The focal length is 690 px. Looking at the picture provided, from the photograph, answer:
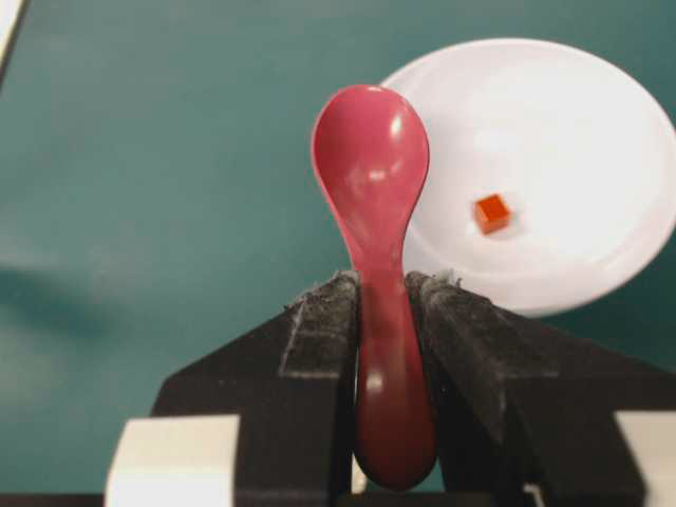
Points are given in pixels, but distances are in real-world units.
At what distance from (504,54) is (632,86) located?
65 millimetres

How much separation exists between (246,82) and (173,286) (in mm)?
151

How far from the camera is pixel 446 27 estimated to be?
453 mm

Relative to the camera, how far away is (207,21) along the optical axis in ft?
1.584

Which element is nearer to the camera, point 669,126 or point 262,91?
point 669,126

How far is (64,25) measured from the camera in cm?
49.9

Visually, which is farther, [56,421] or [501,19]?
[501,19]

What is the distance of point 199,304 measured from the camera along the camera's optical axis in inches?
14.78

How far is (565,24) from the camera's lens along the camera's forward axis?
1.449ft

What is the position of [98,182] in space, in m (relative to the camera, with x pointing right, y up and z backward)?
(-0.146, 0.050, -0.425)

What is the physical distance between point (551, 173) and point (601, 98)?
47mm

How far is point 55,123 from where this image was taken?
1.487 feet

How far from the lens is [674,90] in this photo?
15.98 inches

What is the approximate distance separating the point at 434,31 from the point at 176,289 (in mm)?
239

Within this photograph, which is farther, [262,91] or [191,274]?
[262,91]

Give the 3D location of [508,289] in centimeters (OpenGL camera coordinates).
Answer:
(8.4, -1.3, -33.2)

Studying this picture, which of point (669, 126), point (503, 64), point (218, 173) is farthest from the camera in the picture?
point (218, 173)

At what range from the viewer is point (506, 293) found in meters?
0.326

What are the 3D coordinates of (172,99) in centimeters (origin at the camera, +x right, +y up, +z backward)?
(-10.6, 10.7, -45.1)

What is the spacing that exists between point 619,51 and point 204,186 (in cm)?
26.9

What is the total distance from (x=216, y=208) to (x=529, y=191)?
17.9cm

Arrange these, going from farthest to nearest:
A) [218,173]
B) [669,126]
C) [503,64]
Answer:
[218,173], [503,64], [669,126]

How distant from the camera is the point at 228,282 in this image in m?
0.380
